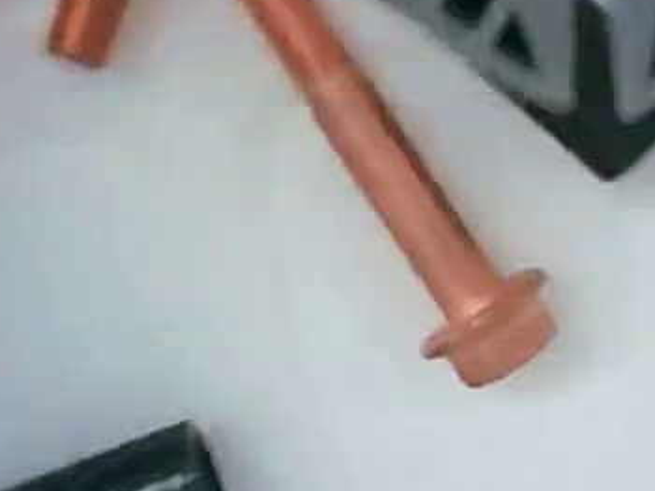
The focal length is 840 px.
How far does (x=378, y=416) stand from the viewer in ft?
0.813

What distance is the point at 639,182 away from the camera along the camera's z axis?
0.832 feet

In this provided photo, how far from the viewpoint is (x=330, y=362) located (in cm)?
25.2

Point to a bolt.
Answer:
(367, 141)

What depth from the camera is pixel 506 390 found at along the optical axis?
24.7 cm
